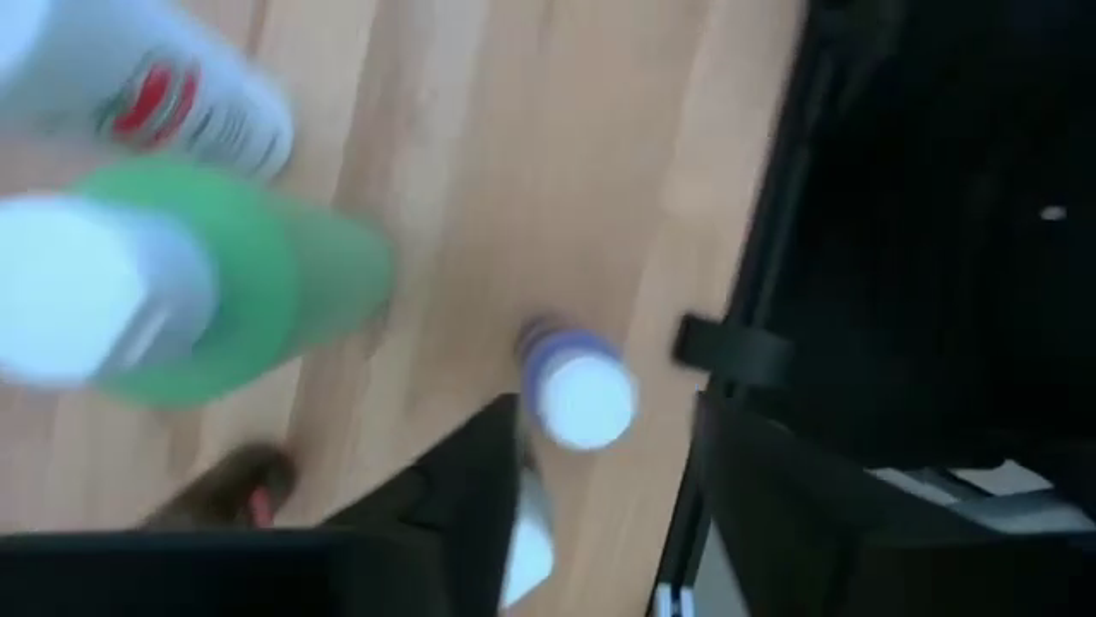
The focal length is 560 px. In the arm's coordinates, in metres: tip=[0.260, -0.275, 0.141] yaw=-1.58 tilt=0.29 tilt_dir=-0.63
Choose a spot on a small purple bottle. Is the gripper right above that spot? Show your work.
Small purple bottle: at (579, 386)
Going straight down, the gripper lands at: (560, 364)
Gap right in the picture ≈ 0.005 m
Gap up in the picture ≈ -0.006 m
Picture right, in the arm's axes = (cos(yaw), sin(yaw)) = (cos(-1.58), sin(-1.58)) = (-0.009, -1.000)
Picture up, in the arm's axes = (-sin(yaw), cos(yaw)) = (1.000, -0.009)
Move = gap right × picture right + gap up × picture up = 0.005 × (-0.009, -1.000) + (-0.006) × (1.000, -0.009) = (-0.006, -0.005) m
Target = tip + move = (0.260, -0.275) + (-0.006, -0.005) = (0.254, -0.280) m
Length of the move = √((-0.006)² + (-0.005)²) = 0.008 m
Lined up (within 0.02 m)? 0.008 < 0.02, so yes
